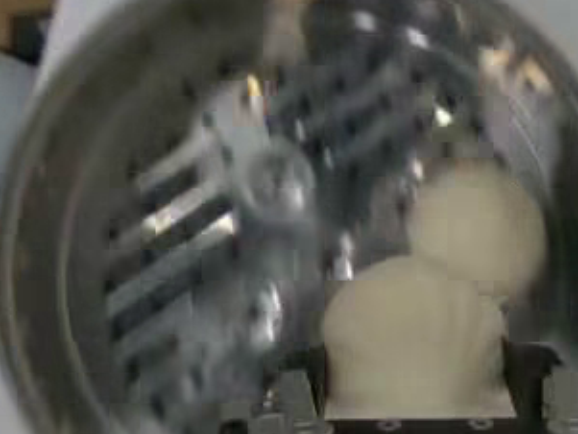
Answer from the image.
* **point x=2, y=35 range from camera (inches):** 51.3
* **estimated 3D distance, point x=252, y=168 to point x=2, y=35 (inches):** 44.0
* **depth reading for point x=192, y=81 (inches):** 14.8
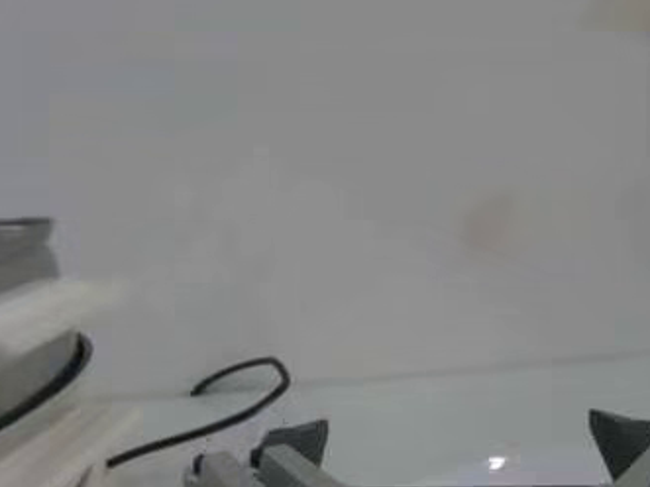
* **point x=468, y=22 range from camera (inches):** 21.4
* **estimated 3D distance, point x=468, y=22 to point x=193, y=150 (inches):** 10.6
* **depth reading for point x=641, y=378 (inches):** 20.7
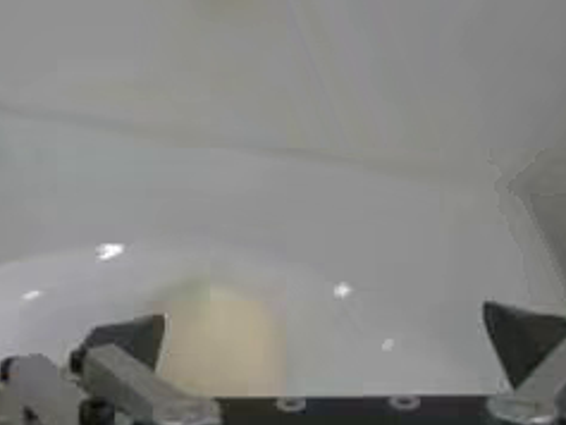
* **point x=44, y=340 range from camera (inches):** 17.1
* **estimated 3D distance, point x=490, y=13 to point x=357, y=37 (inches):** 4.0
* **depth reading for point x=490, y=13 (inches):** 23.0
